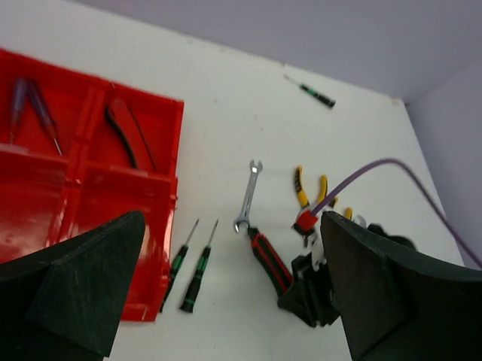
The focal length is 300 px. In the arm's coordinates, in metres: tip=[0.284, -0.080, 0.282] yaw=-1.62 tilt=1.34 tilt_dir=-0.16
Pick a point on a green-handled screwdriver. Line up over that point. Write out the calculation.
Green-handled screwdriver: pixel (194, 286)
Going straight down, the gripper lands at: (147, 278)
Offset right in the image: about 0.067 m
Offset up in the image: about -0.006 m
Image right, in the arm's axes = (cos(yaw), sin(yaw)) = (cos(-1.62), sin(-1.62)) = (-0.049, -0.999)
Image up, in the arm's axes = (-sin(yaw), cos(yaw)) = (0.999, -0.049)
Move = offset right * image right + offset up * image up = 0.067 * (-0.049, -0.999) + (-0.006) * (0.999, -0.049) = (-0.009, -0.067) m
New position = tip + move = (0.284, -0.080) + (-0.009, -0.067) = (0.275, -0.147) m
Distance to move = sqrt((-0.009)^2 + (-0.067)^2) = 0.068 m
Lined up before moving (within 0.02 m)? 0.068 >= 0.02, so no
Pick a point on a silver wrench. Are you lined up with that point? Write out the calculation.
Silver wrench: pixel (243, 218)
Going straight down, the gripper lands at: (147, 278)
Offset right in the image: about 0.148 m
Offset up in the image: about 0.107 m
Image right, in the arm's axes = (cos(yaw), sin(yaw)) = (cos(-1.62), sin(-1.62)) = (-0.049, -0.999)
Image up, in the arm's axes = (-sin(yaw), cos(yaw)) = (0.999, -0.049)
Move = offset right * image right + offset up * image up = 0.148 * (-0.049, -0.999) + 0.107 * (0.999, -0.049) = (0.100, -0.153) m
New position = tip + move = (0.284, -0.080) + (0.100, -0.153) = (0.384, -0.233) m
Distance to move = sqrt(0.100^2 + (-0.153)^2) = 0.183 m
Lined up (within 0.02 m)? 0.183 >= 0.02, so no
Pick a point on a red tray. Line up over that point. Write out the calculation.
Red tray: pixel (35, 210)
Going straight down, the gripper lands at: (147, 278)
Offset right in the image: about -0.147 m
Offset up in the image: about 0.077 m
Image right, in the arm's axes = (cos(yaw), sin(yaw)) = (cos(-1.62), sin(-1.62)) = (-0.049, -0.999)
Image up, in the arm's axes = (-sin(yaw), cos(yaw)) = (0.999, -0.049)
Move = offset right * image right + offset up * image up = -0.147 * (-0.049, -0.999) + 0.077 * (0.999, -0.049) = (0.084, 0.143) m
New position = tip + move = (0.284, -0.080) + (0.084, 0.143) = (0.368, 0.063) m
Distance to move = sqrt(0.084^2 + 0.143^2) = 0.166 m
Lined up before moving (within 0.02 m)? 0.166 >= 0.02, so no
